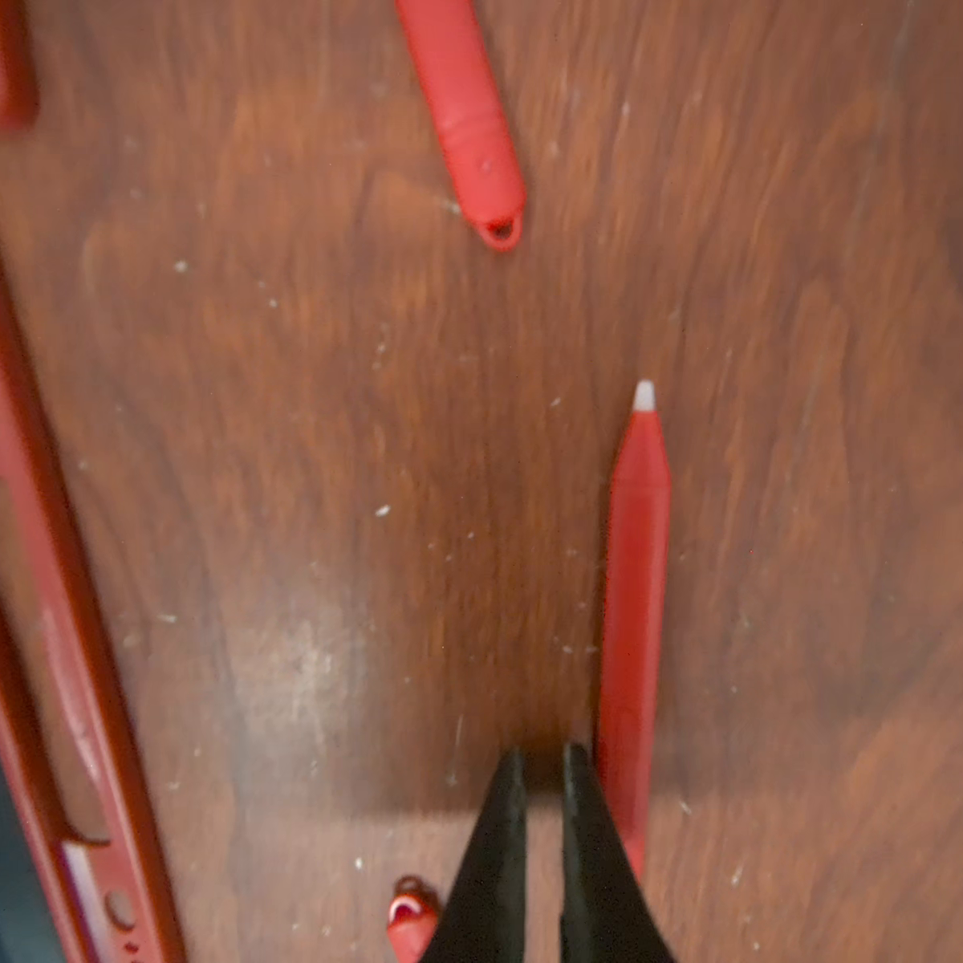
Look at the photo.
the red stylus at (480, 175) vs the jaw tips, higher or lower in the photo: Higher.
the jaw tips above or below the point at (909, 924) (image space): Above.
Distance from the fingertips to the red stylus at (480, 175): 0.091 m.
